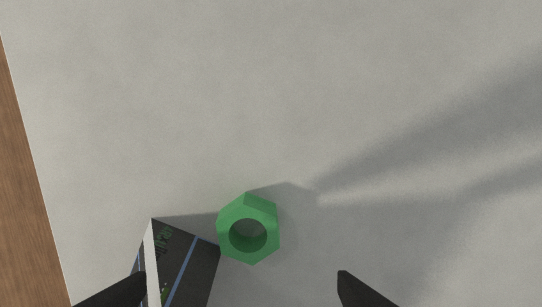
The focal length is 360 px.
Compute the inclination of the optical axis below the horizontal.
Roughly 74 deg.
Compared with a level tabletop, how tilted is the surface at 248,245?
Roughly 90 deg.
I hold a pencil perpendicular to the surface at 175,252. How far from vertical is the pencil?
Roughly 90 deg.
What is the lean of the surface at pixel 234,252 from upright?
Roughly 89 deg.
